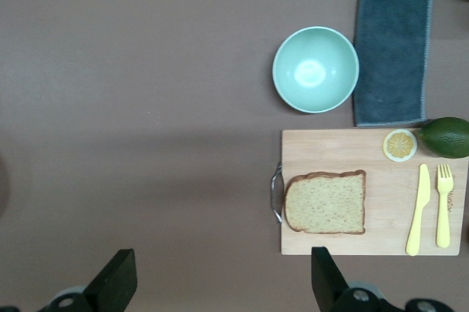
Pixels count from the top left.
would the gripper's fingertips end up short of the blue bowl near (316, 61) after going 150 mm forward? yes
Quick check: is the end effector to the right of the wooden board near (309, 150)? no
With respect to the picture, does the bread head down or up to reach the wooden board near (309, 150)? up
In the photo, which way is toward the blue bowl near (316, 61) for the gripper, vertically speaking? up
Should the gripper translate right or left in the image frame to increase separation from the blue bowl near (316, 61)? left
Sideways direction to move the gripper away from the bread? left
Would a 640 mm forward shift leave the gripper's fingertips beyond the bread? yes
